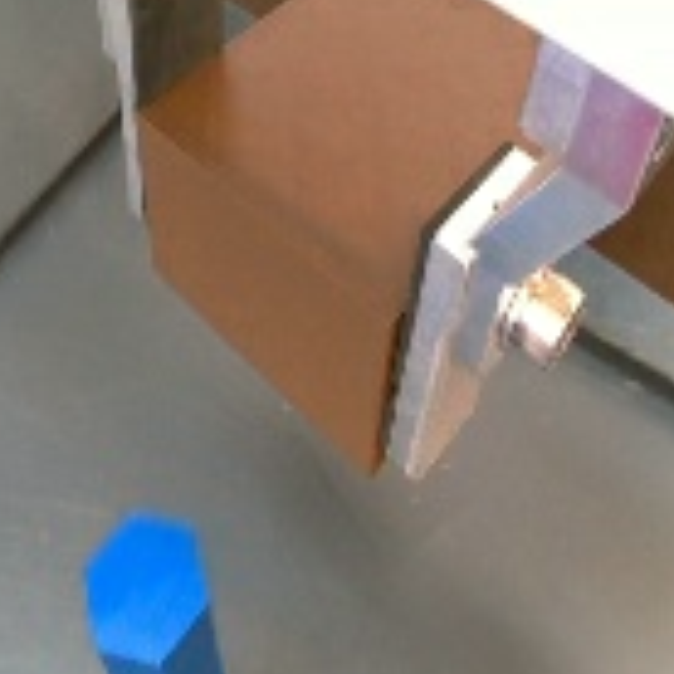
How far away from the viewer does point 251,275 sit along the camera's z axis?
14.6 centimetres

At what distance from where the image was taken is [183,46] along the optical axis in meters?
0.158

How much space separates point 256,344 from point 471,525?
119mm

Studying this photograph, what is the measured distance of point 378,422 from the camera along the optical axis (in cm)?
13.8

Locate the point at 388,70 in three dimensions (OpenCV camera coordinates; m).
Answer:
(0.010, -0.041, 0.165)

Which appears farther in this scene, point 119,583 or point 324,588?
point 324,588

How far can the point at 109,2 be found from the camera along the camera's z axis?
148mm

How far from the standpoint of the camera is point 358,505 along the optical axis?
0.819 ft

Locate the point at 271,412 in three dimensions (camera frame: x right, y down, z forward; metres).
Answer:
(-0.023, 0.020, 0.266)

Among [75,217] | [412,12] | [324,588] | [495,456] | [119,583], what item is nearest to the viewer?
[119,583]

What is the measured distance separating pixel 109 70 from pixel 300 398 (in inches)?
8.76

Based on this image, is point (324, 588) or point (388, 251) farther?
point (324, 588)

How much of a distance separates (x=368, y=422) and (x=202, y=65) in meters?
0.068

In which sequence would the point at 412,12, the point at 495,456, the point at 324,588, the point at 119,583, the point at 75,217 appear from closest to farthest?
the point at 119,583 < the point at 412,12 < the point at 324,588 < the point at 495,456 < the point at 75,217

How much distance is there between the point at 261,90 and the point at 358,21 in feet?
0.095

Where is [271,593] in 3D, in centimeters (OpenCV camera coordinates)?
(-2.0, 6.0, 23.3)

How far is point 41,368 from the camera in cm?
27.2

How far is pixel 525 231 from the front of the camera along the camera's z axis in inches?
4.34

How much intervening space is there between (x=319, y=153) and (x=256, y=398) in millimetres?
130

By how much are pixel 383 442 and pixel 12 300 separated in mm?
199

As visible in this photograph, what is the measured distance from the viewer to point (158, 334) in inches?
11.09

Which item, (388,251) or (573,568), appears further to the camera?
(573,568)

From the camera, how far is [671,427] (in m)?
0.268
